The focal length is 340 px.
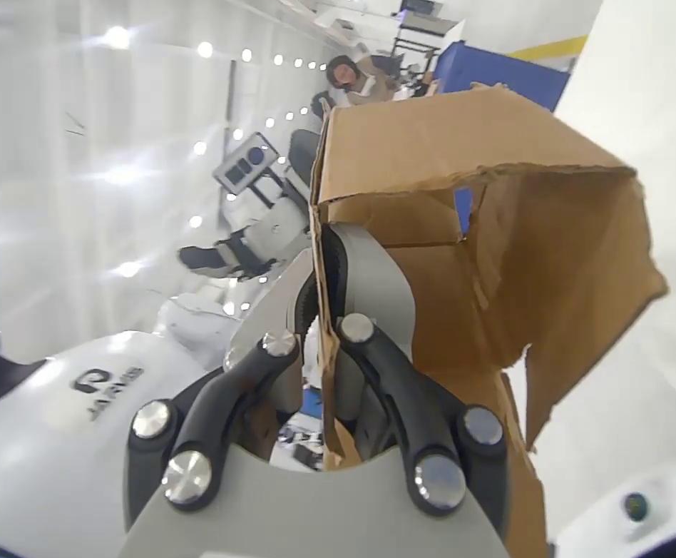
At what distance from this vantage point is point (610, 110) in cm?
46.9

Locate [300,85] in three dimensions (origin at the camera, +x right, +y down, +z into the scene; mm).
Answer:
(-661, -3839, 6467)

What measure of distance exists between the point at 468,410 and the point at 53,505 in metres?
0.339

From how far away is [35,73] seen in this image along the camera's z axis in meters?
2.566

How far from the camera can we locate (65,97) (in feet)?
9.448

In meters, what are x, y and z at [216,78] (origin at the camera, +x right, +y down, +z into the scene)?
(-1.731, -2.933, 4.643)

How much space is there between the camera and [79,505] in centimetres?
25.9

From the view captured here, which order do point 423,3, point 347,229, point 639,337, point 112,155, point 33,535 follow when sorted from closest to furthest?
1. point 347,229
2. point 33,535
3. point 639,337
4. point 112,155
5. point 423,3

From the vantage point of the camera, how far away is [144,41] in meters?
3.443

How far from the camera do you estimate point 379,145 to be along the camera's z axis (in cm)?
11.6

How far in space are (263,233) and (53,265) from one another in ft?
13.682

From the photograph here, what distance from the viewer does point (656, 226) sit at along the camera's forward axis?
13.99 inches

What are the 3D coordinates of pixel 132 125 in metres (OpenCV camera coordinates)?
(-2.384, -1.797, 3.656)

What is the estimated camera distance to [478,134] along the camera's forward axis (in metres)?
0.119

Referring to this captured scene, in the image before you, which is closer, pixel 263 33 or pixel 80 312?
pixel 80 312

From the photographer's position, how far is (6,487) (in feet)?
0.797

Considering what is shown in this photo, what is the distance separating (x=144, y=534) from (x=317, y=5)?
25.866ft

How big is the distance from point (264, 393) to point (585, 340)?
103mm

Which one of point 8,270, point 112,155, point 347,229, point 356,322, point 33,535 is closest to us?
point 356,322

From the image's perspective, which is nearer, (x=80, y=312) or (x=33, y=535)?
(x=33, y=535)

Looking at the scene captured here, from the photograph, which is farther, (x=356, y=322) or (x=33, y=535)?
(x=33, y=535)

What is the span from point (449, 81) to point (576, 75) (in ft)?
2.059

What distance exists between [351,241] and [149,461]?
7.9 centimetres
